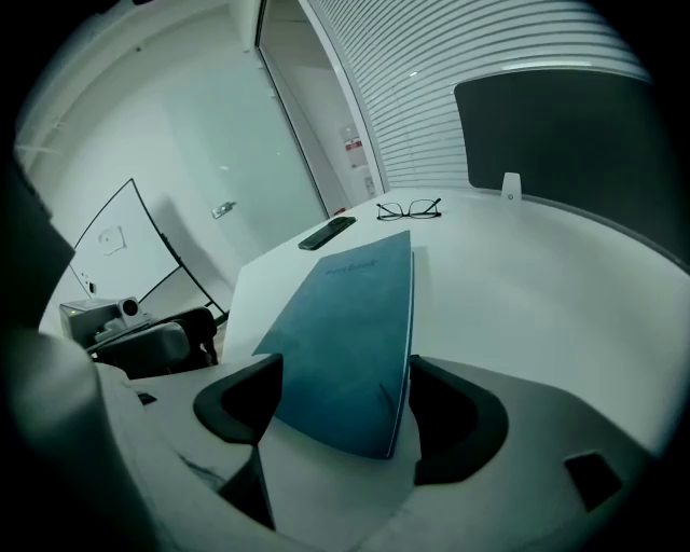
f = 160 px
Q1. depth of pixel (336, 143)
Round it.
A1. 148 centimetres

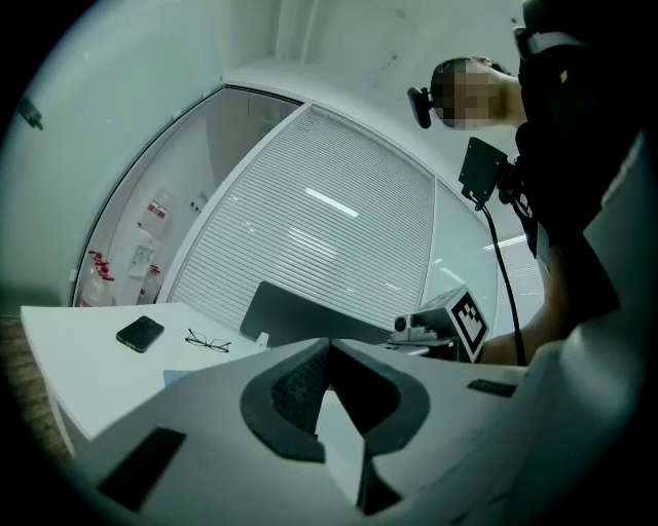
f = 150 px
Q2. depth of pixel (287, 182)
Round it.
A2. 77 centimetres

